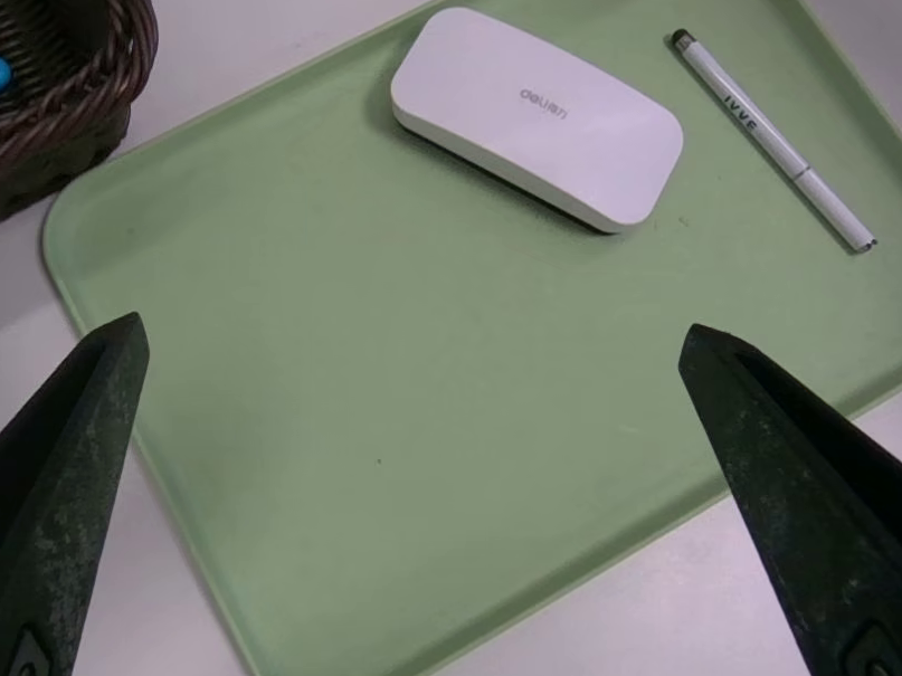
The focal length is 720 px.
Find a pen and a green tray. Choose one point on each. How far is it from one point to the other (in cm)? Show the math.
Pen: at (711, 74), depth ≈ 34.7 cm
Green tray: at (424, 446), depth ≈ 32.1 cm
Offset across the image ≈ 22.7 cm
Depth offset = 34.7 − 32.1 = 2.6 cm
Distance = √(offset across the image² + depth offset²) = √(22.7² + 2.6²) = 22.8 cm
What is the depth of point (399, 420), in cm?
32.3
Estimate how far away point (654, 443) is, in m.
0.321
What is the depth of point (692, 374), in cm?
11.7
